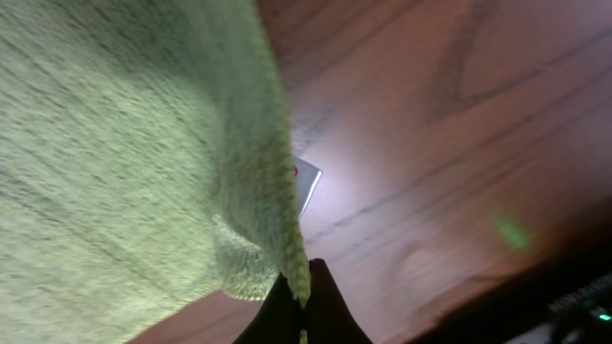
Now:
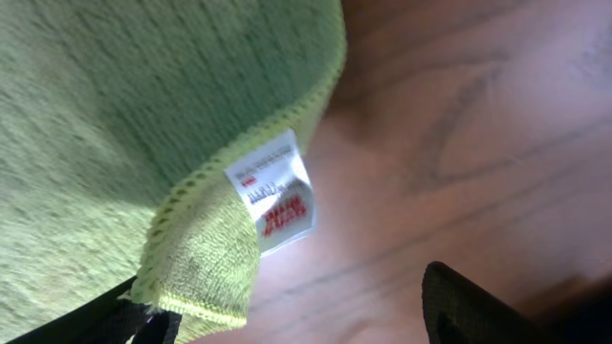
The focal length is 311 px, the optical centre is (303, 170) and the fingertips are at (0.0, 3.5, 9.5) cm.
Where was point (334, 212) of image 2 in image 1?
[361, 147]
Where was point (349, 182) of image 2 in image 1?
[371, 117]
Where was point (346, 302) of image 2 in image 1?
[393, 228]
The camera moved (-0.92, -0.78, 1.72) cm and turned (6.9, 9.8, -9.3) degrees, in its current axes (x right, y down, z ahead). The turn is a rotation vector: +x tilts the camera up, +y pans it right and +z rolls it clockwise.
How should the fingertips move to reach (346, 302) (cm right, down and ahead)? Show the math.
In image 1: (393, 228)
Lens distortion: small
With the camera's turn undone = (393, 228) rotated by (-6.9, -9.8, 9.3) degrees = (326, 275)
Disparity in y = 275 - 302 = -27 px
Pixels from centre = 275 - 170 = 105 px
Depth = (focal length · move down - pixels from centre · move ahead) / disparity = (311 · (-0.78) - 105 · 1.72) / (-27) = (-242.58 - 180.6) / (-27) = -423.18 / (-27) = 15.7 cm
Right of the camera = (x - centre x) · depth / focal length = (346 - 303) · 15.7 / 311 = 2.2 cm
Down from the camera = (y - centre y) · depth / focal length = (302 - 170) · 15.7 / 311 = 6.7 cm
From the fingertips = (right, down, depth) - fingertips = (2.2, 6.7, 15.7) - (0.0, 3.5, 9.5) = (2.2, 3.2, 6.2) cm
Would the fingertips close on that exact spot? no
